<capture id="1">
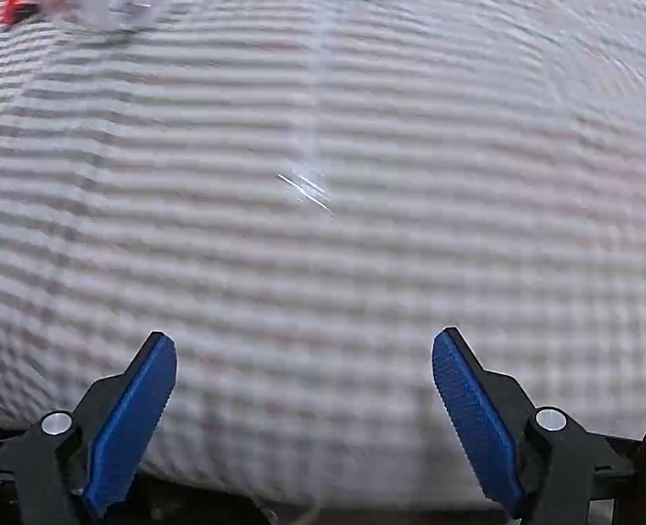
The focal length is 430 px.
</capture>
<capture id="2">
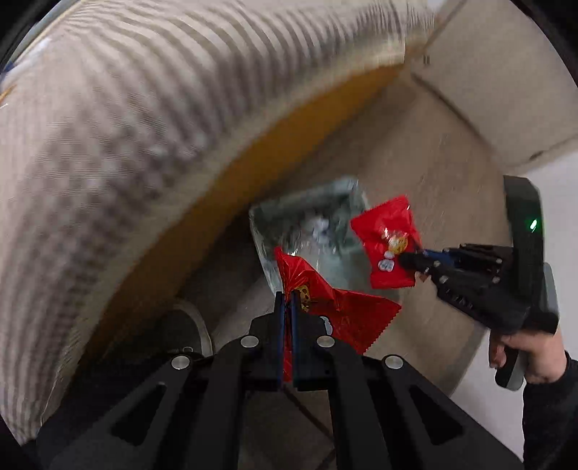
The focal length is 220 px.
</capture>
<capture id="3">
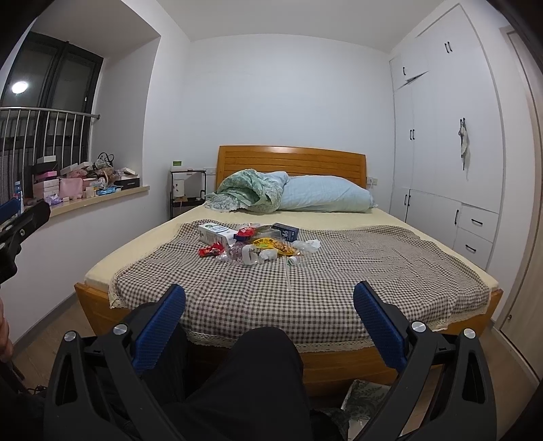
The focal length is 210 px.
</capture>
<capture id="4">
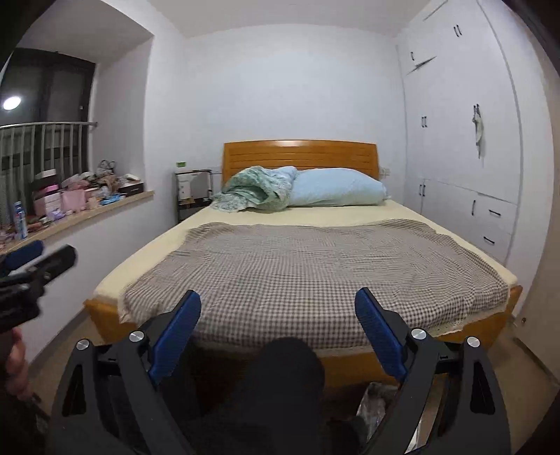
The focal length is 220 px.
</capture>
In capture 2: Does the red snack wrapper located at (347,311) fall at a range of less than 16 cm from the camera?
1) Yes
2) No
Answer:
1
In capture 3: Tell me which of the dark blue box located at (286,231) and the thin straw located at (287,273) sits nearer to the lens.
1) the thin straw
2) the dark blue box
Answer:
1
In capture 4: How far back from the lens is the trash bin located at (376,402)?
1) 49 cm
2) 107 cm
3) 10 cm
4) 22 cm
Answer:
1
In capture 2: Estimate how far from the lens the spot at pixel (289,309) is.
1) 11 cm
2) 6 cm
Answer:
1
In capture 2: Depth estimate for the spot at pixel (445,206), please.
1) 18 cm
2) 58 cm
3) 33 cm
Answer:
2
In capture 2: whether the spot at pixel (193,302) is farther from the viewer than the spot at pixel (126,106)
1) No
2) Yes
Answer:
2
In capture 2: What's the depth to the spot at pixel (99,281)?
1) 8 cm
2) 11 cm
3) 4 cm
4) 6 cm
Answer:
2
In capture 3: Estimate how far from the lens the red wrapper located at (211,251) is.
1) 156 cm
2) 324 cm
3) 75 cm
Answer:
3
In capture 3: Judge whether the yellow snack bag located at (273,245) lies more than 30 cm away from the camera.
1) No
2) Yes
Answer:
2
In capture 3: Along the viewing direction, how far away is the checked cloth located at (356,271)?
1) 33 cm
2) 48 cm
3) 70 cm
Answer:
3
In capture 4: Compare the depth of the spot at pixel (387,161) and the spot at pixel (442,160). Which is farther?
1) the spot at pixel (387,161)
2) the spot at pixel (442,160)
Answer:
1
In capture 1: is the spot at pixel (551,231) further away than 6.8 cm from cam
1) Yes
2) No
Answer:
1
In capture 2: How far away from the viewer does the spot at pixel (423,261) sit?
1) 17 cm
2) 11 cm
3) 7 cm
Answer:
1
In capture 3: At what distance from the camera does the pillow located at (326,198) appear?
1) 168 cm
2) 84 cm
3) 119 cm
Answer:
1
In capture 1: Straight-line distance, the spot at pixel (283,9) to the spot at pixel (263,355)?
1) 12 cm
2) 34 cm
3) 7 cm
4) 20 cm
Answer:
4
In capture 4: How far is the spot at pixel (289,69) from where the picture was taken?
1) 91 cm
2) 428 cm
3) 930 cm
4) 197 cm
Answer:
4
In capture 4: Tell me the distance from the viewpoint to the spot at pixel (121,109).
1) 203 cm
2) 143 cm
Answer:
2
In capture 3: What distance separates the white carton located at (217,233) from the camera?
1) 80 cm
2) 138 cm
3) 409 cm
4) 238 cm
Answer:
1
